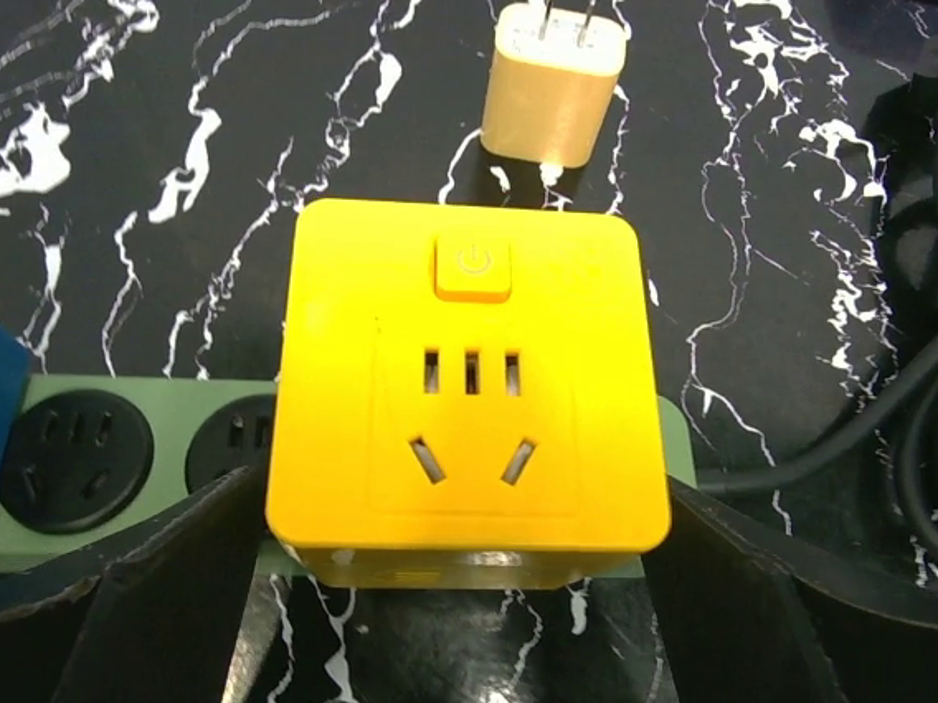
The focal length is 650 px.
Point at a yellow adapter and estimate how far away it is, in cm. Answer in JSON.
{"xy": [468, 428], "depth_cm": 10.4}
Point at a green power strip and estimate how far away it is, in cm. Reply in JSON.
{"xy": [177, 405], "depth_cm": 16.3}
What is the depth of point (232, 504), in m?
0.13
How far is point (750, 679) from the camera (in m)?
0.09
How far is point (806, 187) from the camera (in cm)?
24.7
